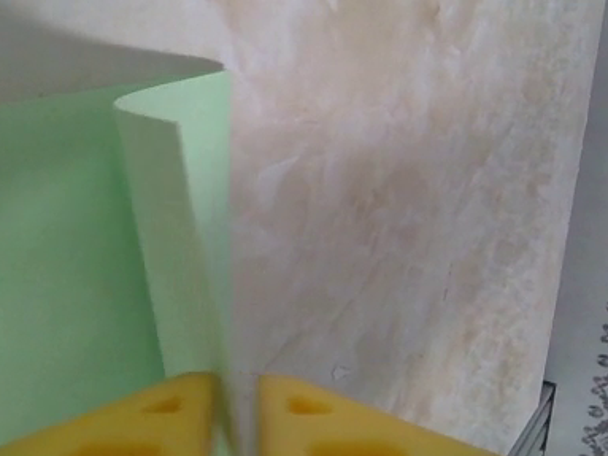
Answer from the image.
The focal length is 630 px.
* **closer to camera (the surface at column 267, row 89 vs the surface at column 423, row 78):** surface at column 267, row 89
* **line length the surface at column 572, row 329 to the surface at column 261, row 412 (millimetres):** 689
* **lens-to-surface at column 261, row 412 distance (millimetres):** 80
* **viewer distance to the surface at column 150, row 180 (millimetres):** 135
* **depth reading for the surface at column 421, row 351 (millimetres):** 339
